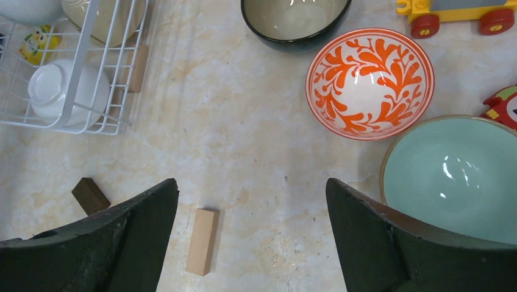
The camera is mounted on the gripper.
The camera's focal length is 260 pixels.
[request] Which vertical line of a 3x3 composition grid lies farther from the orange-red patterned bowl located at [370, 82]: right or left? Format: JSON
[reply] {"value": "left"}
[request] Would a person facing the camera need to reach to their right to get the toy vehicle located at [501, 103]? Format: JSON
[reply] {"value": "no"}
